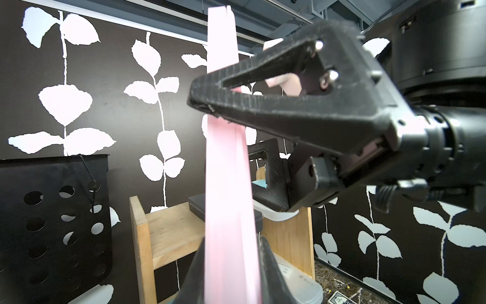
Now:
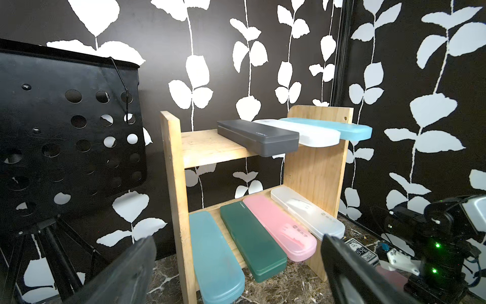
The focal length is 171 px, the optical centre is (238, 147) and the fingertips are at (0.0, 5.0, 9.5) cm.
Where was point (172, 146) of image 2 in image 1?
[140, 250]
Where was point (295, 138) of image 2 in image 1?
[259, 219]
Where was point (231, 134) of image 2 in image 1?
[201, 215]
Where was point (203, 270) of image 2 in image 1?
out of view
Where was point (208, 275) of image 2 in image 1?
out of view
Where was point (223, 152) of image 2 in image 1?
[194, 242]
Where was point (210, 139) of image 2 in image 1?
[181, 221]
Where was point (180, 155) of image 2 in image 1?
[149, 257]
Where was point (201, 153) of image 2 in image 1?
[171, 247]
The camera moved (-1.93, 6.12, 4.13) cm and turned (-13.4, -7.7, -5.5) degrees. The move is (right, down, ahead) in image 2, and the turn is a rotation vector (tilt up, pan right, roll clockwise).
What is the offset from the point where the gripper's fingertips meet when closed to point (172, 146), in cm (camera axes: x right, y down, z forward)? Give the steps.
In image 1: (140, 250)
Lens distortion: small, but non-square pixels can throw off triangulation
Depth by eye ≈ 22.3 cm
Right of the camera = (x − centre x) × depth / focal length = (172 − 238) × 22.3 / 171 = -8.6 cm
Down from the camera = (y − centre y) × depth / focal length = (146 − 147) × 22.3 / 171 = -0.1 cm
From the fingertips = (right, down, depth) − fingertips = (-8.6, -0.1, 22.3) − (0.0, 5.0, 9.5) = (-8.6, -5.1, 12.8) cm
Between the fingers? no
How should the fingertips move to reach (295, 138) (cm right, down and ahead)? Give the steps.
In image 1: (259, 219)
Lens distortion: small, but non-square pixels can throw off triangulation
Depth by eye ≈ 25.1 cm
Right of the camera = (x − centre x) × depth / focal length = (295 − 238) × 25.1 / 171 = 8.4 cm
Down from the camera = (y − centre y) × depth / focal length = (138 − 147) × 25.1 / 171 = -1.3 cm
From the fingertips = (right, down, depth) − fingertips = (8.4, -1.3, 25.1) − (0.0, 5.0, 9.5) = (8.4, -6.3, 15.6) cm
Between the fingers? no
